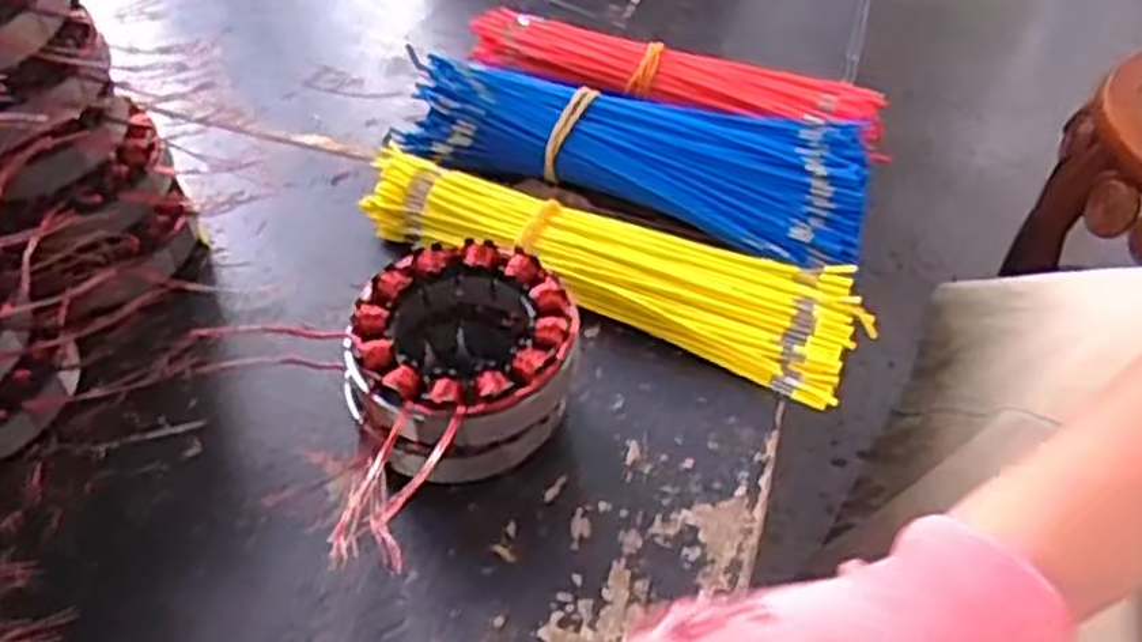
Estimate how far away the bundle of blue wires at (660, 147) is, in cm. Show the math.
Opposite edges: (390, 132), (864, 210)
Actual size ≈ 25.8 cm
Size in the image = sqrt((864 - 390)^2 + (210 - 132)^2) = 480 px
Focal length ≈ 1000 px
Distance = focal length * actual size / size in the image = 1000 * 25.8 / 480 = 53.8 cm
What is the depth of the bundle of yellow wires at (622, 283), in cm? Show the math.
Opposite edges: (374, 156), (854, 346)
Actual size ≈ 25.0 cm
Size in the image = sqrt((854 - 374)^2 + (346 - 156)^2) = 516 px
Distance = focal length * actual size / size in the image = 1000 * 25.0 / 516 = 48.4 cm
